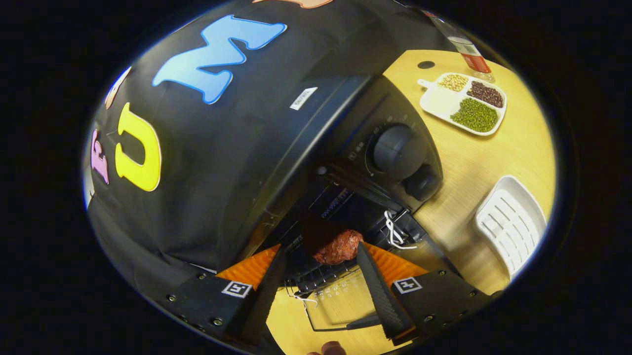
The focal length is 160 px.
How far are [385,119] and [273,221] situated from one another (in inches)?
4.04

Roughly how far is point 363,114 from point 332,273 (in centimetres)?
23.4

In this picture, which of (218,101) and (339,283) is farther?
(218,101)

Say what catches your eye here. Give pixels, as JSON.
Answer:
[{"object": "food", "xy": [336, 245]}, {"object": "white slotted tray", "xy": [511, 224]}, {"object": "divided bean dish", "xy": [464, 103]}, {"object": "wire rack", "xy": [320, 276]}]

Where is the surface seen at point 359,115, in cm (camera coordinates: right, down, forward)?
(2.2, -3.9, 7.3)

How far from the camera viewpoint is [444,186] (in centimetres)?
16.3

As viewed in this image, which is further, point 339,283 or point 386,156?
point 339,283

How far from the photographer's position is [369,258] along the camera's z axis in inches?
4.09

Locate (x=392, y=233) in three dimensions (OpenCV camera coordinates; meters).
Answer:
(0.087, 0.069, 0.156)

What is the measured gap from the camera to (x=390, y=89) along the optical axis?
6.9 centimetres

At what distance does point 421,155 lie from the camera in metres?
0.086

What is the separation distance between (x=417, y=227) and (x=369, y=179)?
0.105 m

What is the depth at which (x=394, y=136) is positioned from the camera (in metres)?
0.080

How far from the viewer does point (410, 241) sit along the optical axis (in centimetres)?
14.6

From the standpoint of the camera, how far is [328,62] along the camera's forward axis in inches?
11.84

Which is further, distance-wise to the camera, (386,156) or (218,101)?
(218,101)

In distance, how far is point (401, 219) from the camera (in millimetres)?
159
